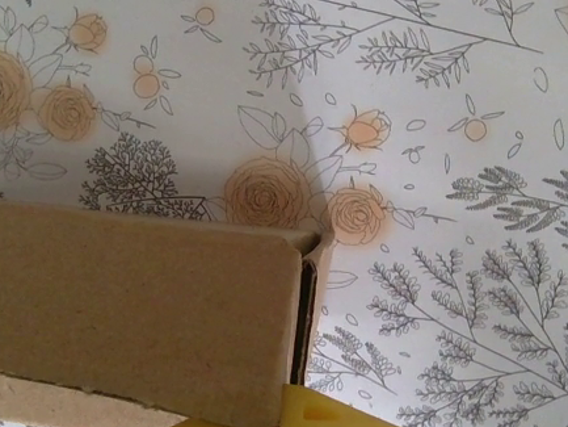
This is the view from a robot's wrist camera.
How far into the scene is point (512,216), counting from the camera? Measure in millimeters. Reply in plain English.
229 mm.
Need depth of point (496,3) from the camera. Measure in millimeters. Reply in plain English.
Maybe 222 mm.
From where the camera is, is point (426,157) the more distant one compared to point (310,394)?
yes
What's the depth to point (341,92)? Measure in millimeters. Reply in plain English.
Approximately 232 mm.
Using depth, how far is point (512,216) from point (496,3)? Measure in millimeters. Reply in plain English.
Around 92 mm.
